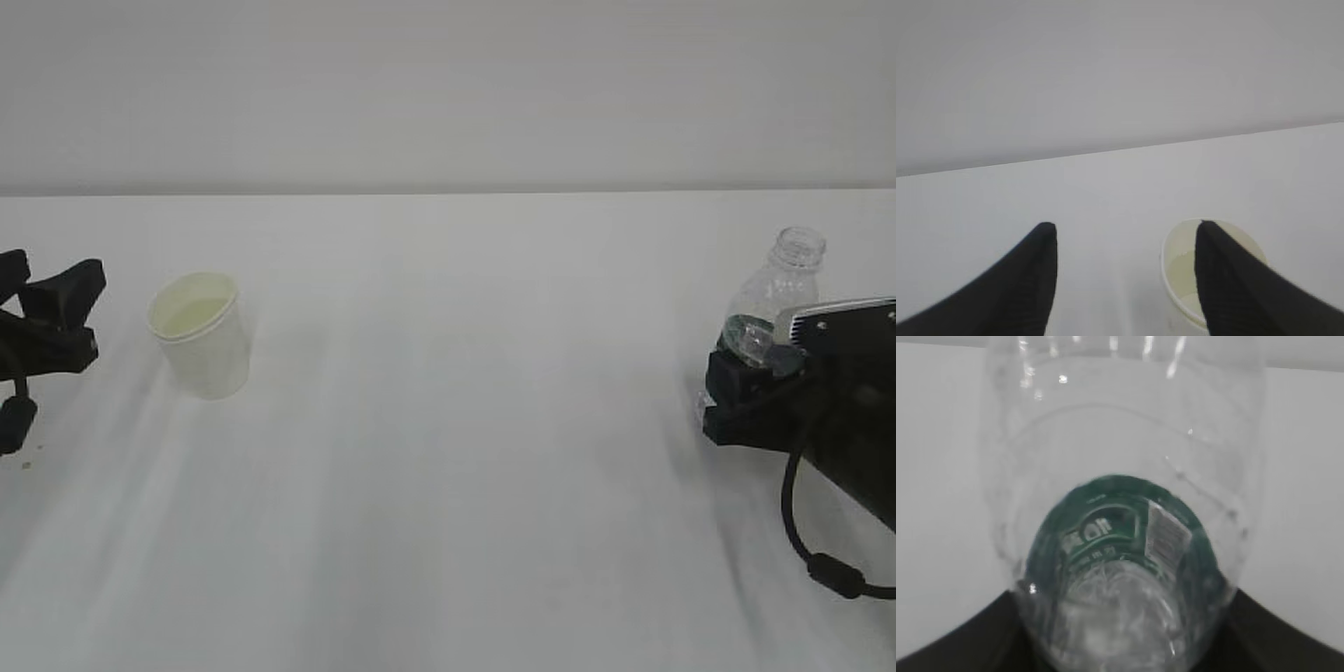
[request] aligned with the cup at pixel column 1183, row 270 within 4 cm? Return a boolean.
[reply] false
[request] From the fingertips, how far forward (along the gripper axis) is the cup at pixel column 1183, row 270?
[reply] approx. 9.2 cm
